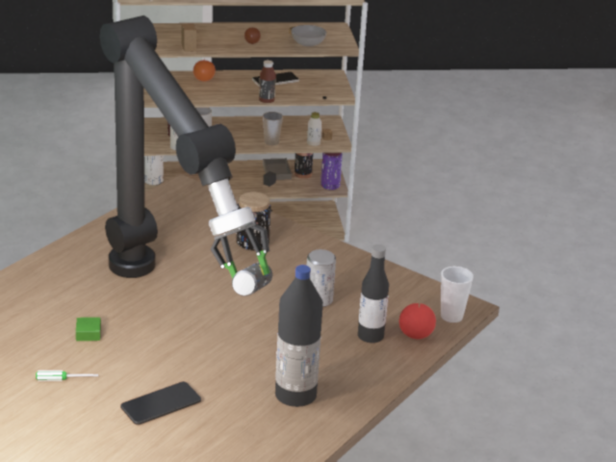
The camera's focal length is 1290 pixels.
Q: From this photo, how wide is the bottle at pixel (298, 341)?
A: approximately 0.08 m
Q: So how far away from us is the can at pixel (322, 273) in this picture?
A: approximately 2.93 m
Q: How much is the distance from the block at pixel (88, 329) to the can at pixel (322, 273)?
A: approximately 0.54 m
